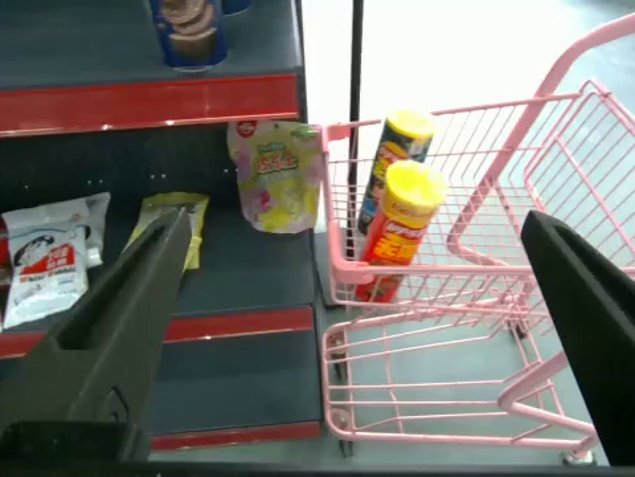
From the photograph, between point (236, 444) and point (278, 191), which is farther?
point (236, 444)

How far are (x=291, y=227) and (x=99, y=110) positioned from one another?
44.5 cm

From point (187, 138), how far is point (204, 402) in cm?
60.8

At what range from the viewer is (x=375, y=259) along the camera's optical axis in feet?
1.780

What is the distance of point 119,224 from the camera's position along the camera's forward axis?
851mm

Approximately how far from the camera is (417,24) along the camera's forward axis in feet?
9.085

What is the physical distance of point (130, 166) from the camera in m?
0.840

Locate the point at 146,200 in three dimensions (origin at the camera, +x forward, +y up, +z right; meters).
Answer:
(0.877, 0.075, -0.344)

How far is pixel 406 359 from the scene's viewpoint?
1.182 metres

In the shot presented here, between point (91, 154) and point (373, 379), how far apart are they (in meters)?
0.849

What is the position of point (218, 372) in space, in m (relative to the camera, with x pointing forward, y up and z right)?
(1.061, -0.328, -0.239)

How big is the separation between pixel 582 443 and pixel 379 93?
1.795 m

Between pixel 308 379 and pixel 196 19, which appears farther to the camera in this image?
pixel 308 379

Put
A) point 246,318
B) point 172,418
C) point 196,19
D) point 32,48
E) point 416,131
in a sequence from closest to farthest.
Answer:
point 196,19 < point 32,48 < point 416,131 < point 246,318 < point 172,418

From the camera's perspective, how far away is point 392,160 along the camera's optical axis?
1.928ft

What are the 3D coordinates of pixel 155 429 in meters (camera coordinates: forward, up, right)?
(0.983, -0.433, -0.366)

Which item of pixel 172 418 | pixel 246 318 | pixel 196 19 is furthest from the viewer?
pixel 172 418

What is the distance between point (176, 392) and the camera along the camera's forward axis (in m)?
1.035

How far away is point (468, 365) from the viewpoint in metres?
1.180

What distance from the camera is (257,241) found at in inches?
32.21

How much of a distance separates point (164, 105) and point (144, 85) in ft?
0.078

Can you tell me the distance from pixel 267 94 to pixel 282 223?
0.408m

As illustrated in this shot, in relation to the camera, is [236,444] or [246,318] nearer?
[246,318]
